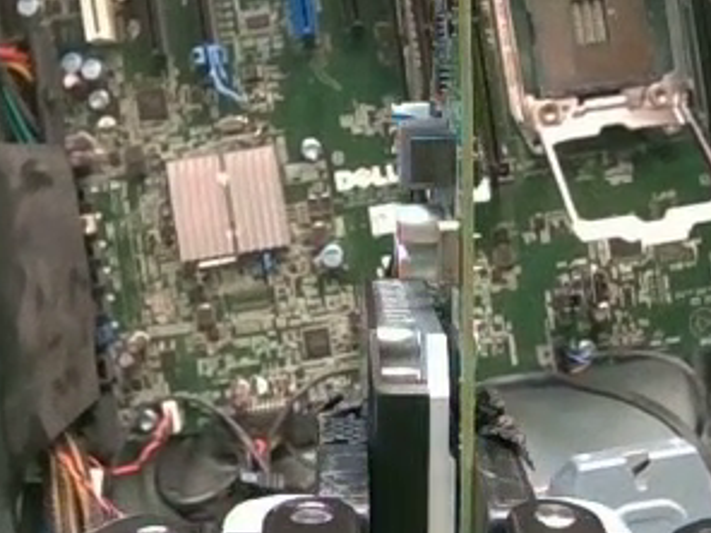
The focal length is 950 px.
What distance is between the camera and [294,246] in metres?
0.39

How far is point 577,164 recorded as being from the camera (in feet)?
1.27

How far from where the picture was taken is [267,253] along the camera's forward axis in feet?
1.26

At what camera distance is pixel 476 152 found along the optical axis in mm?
385

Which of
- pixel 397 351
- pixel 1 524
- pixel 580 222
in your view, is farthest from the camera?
pixel 580 222

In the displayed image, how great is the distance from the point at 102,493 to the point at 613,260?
0.22 metres

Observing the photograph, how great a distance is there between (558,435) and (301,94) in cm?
18.0

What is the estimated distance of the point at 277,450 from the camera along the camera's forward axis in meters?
0.40

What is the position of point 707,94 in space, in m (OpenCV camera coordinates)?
(0.146, -0.071, 0.383)

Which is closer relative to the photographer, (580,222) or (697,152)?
(580,222)

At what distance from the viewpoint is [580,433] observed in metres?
0.41

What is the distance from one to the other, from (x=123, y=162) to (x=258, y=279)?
0.239 feet

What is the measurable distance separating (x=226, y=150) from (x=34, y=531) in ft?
0.51

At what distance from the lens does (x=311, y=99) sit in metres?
0.38

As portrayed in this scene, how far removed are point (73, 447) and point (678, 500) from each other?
0.21 meters

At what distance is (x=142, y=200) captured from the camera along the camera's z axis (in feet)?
1.27

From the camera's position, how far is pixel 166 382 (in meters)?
0.40

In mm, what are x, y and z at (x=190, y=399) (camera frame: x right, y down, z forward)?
(-67, 53, 395)

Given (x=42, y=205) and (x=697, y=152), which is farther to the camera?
(x=697, y=152)

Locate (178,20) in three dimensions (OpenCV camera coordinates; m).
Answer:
(-0.072, -0.100, 0.378)

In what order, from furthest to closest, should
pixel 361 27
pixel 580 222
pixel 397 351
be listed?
1. pixel 361 27
2. pixel 580 222
3. pixel 397 351

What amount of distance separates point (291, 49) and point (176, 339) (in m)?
0.13

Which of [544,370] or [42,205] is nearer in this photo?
[42,205]
